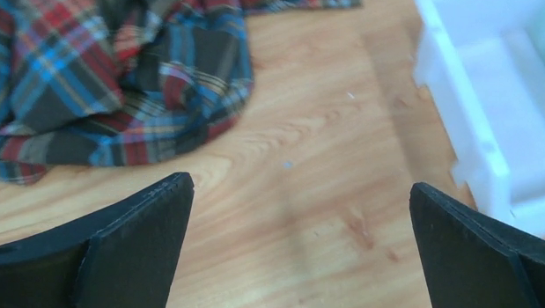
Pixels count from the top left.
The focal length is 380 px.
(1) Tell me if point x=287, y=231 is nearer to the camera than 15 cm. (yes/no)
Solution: no
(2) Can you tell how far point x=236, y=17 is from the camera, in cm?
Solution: approximately 34 cm
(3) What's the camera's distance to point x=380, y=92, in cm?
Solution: approximately 33 cm
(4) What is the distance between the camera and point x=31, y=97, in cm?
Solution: approximately 33 cm
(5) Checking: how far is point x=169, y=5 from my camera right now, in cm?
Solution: approximately 34 cm
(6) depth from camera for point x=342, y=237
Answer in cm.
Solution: approximately 30 cm
